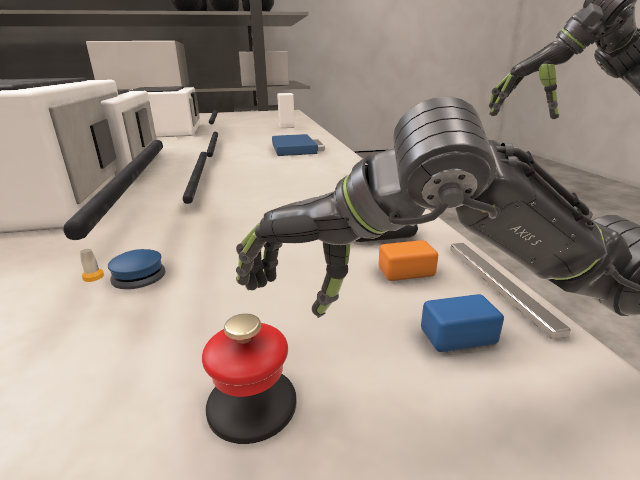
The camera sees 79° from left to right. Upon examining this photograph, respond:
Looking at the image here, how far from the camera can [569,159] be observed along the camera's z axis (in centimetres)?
462.2

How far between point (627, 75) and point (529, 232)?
0.882m

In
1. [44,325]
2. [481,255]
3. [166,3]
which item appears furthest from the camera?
[166,3]

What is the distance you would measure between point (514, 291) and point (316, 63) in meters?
4.873

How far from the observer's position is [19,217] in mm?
1043

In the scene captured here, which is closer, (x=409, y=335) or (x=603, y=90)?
(x=409, y=335)

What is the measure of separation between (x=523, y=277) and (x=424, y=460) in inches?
84.77

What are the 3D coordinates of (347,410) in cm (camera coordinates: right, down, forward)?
(3.6, 22.5, 50.8)

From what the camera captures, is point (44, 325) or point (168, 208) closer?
point (44, 325)

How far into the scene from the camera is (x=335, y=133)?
5.385 metres

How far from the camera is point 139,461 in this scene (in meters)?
0.447

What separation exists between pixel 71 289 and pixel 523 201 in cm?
84.0

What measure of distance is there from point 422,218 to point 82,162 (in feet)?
3.918

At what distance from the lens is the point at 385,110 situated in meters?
5.386

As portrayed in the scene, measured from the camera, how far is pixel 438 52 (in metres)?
5.200

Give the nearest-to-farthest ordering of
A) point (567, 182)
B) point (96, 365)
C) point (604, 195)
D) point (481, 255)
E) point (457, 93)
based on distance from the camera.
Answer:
point (96, 365) → point (481, 255) → point (604, 195) → point (567, 182) → point (457, 93)

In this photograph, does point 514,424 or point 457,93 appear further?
point 457,93

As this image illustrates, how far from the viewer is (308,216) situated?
1.105 feet

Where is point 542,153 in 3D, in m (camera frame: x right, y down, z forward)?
(2.904, -1.129, 5.034)

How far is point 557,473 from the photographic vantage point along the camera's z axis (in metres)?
0.427

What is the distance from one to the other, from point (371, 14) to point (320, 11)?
2.147 feet

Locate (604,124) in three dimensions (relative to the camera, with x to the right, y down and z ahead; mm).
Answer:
(3047, -1237, 4131)

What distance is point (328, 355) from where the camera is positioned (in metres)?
0.603
